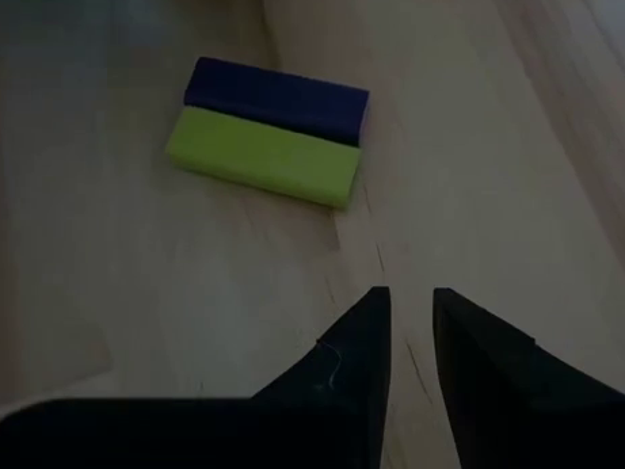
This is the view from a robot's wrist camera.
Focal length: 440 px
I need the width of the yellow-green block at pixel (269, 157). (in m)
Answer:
0.025 metres
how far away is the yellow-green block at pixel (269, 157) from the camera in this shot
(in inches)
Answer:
6.9 inches
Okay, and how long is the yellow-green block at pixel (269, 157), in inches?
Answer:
3.0 inches
